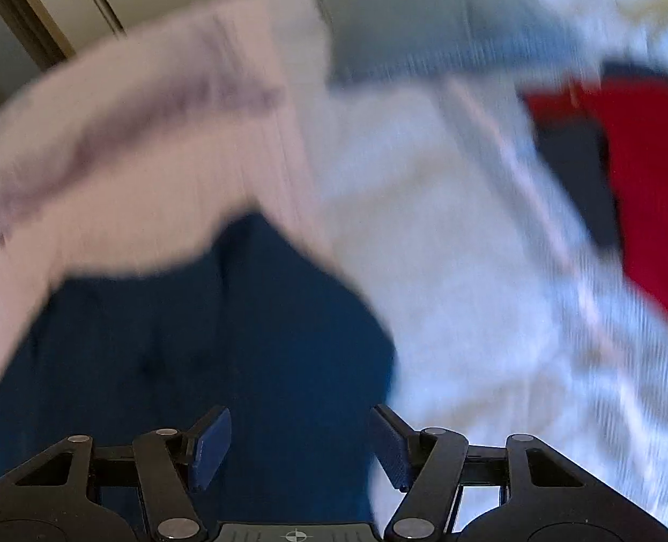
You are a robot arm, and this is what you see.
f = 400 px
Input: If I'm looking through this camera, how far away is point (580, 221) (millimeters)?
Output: ~425 millimeters.
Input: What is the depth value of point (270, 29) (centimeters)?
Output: ~80.4 centimeters.
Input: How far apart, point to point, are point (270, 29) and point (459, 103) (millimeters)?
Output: ~510 millimeters.
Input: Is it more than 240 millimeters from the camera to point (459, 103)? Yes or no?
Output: Yes.
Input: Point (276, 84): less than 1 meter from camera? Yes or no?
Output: Yes.
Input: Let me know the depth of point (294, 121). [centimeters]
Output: ~59.9 centimeters.
